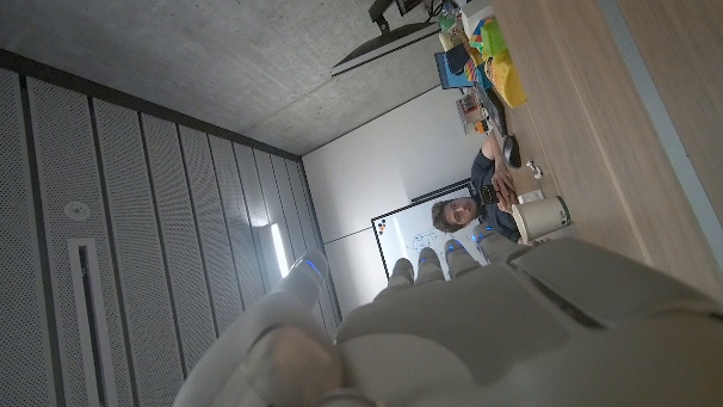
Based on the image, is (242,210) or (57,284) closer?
(57,284)

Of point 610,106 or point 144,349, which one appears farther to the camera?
point 144,349

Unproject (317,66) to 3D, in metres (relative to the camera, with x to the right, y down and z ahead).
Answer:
(-0.268, -0.774, 1.663)

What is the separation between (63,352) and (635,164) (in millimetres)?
1535

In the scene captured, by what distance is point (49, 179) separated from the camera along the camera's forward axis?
1.028 m

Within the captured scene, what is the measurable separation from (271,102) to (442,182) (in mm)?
1466

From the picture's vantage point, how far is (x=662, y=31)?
7.32 inches

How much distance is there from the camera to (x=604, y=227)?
34.7cm

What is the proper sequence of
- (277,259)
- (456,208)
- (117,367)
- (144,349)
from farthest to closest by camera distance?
1. (277,259)
2. (456,208)
3. (144,349)
4. (117,367)

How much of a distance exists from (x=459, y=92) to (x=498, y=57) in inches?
72.60

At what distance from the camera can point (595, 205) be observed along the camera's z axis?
13.79 inches

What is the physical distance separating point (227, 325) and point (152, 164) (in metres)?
0.900

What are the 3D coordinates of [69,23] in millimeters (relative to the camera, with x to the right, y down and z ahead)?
(-1106, -626, 1031)

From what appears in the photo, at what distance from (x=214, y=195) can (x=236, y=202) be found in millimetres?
168

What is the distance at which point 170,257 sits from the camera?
1333 millimetres

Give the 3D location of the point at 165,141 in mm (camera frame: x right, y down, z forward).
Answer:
(-1114, -321, 1516)

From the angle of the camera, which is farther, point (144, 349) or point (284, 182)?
point (284, 182)

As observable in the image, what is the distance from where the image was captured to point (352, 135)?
2607mm

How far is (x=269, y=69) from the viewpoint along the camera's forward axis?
1563 mm

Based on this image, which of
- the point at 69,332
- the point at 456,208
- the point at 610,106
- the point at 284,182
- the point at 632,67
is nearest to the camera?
the point at 632,67

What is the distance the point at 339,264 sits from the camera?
2.528m

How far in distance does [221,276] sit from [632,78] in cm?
176.9

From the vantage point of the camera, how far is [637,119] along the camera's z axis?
232 millimetres
